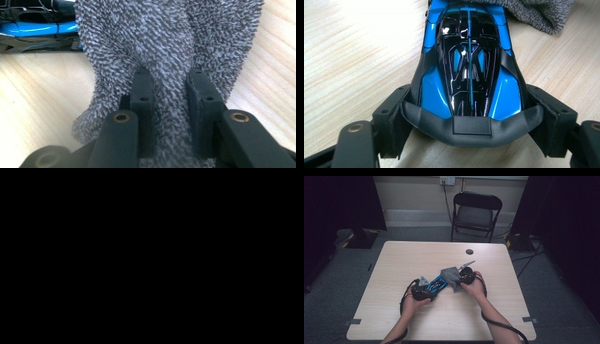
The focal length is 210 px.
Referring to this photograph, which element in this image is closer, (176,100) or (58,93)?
(176,100)

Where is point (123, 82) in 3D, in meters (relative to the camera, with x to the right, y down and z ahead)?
(-0.011, -0.001, 0.095)

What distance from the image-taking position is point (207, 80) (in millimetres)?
87

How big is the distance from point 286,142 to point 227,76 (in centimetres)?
5.8

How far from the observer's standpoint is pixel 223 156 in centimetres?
7.0

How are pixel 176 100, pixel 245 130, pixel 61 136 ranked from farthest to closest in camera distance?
pixel 61 136, pixel 176 100, pixel 245 130

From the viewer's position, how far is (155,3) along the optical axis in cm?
9.9

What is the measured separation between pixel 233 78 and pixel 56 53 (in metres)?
0.114

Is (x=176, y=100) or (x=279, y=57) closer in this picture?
(x=176, y=100)

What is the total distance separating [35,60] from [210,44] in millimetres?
115

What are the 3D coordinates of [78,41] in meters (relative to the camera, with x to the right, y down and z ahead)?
(-0.042, -0.026, 0.127)

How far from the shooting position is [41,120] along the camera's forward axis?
13.2cm

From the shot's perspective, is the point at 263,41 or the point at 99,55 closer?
the point at 99,55

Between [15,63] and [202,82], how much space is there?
127mm

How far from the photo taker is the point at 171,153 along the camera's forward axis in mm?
85

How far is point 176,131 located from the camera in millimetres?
87

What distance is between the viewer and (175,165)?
8.3 cm

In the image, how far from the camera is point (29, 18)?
0.393 ft

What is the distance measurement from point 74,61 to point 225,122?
0.107 m

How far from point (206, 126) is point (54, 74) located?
106 mm

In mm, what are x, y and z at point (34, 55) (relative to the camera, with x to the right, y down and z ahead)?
(-78, -20, 143)

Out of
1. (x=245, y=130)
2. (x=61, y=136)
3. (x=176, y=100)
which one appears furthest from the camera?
(x=61, y=136)

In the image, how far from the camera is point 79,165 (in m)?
0.059
